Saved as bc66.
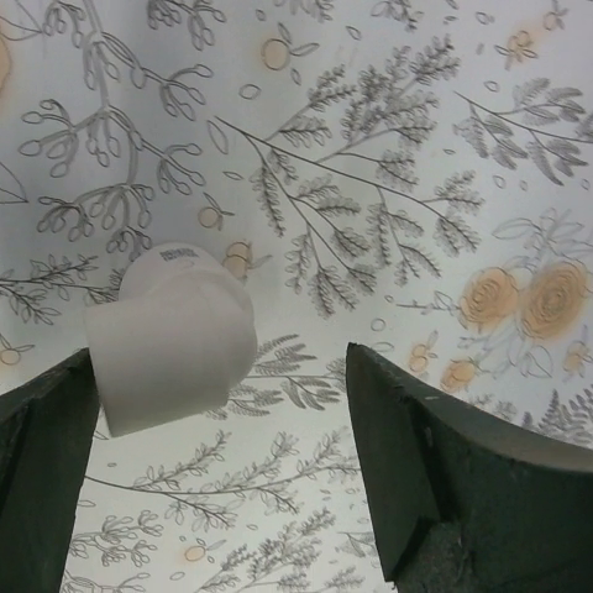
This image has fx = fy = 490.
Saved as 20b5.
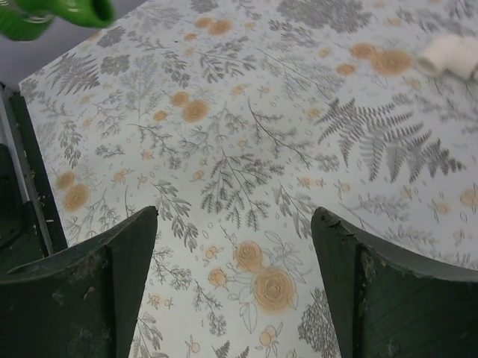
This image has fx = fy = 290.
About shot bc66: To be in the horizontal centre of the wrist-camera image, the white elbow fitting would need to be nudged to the right.
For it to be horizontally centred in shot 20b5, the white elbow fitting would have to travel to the left.
